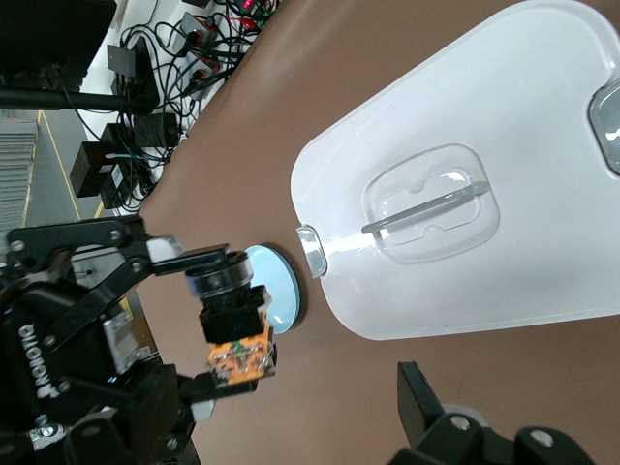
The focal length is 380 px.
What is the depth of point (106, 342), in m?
0.214
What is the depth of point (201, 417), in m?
0.253
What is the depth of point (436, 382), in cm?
54.3
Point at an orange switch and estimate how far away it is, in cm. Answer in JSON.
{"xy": [242, 359], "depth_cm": 21.9}
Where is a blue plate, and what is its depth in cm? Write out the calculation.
Location: (278, 286)
Opposite edges: (257, 245), (293, 322)
Span in the image = √((293 - 257)² + (322 - 245)²) = 85 px
True span ≈ 16.8 cm
Distance from the camera = focal length × true span / span in the image = 380 × 16.8 / 85 = 75.1 cm
